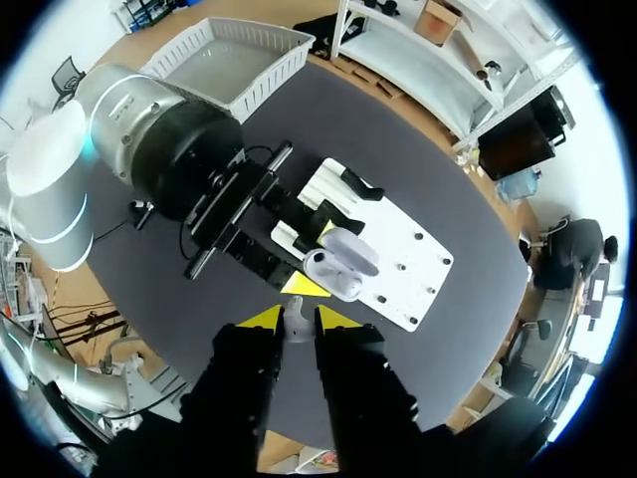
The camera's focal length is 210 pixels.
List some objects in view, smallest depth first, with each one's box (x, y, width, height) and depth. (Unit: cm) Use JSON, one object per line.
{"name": "cardboard box", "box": [378, 79, 26, 21], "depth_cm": 114.6}
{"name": "cardboard box", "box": [352, 66, 29, 20], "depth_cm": 115.2}
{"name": "cardboard box", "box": [331, 57, 27, 17], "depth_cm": 116.1}

